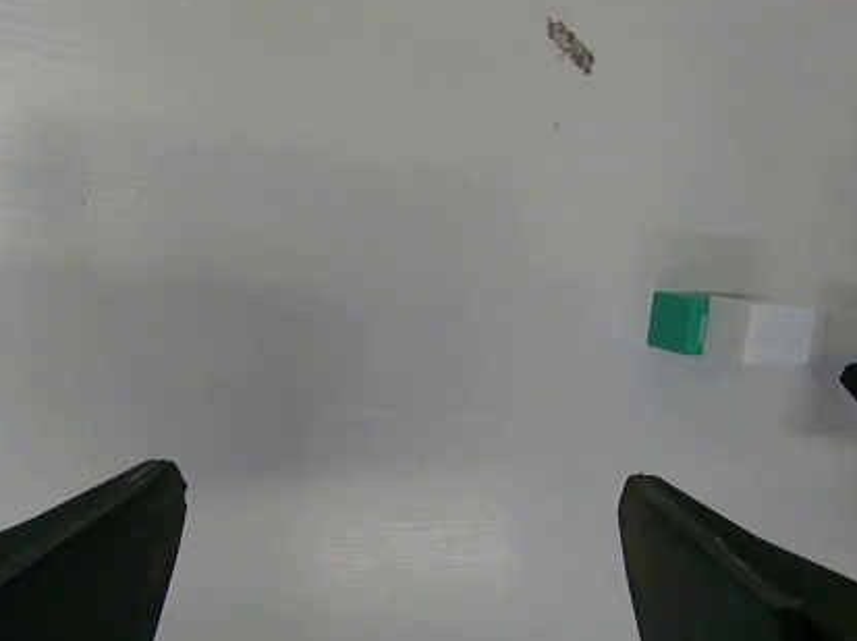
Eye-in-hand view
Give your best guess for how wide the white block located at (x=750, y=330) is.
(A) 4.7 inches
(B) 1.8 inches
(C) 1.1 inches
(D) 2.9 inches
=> C
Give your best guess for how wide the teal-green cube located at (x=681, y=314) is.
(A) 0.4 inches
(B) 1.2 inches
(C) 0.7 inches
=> B
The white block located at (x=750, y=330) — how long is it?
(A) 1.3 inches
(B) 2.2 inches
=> B
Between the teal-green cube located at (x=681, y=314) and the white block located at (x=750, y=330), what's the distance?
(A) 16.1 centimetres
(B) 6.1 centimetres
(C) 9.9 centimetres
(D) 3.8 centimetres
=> D
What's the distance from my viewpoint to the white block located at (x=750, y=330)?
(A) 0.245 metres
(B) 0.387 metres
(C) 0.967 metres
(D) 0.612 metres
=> B
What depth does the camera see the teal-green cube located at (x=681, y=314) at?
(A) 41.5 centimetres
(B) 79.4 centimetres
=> A
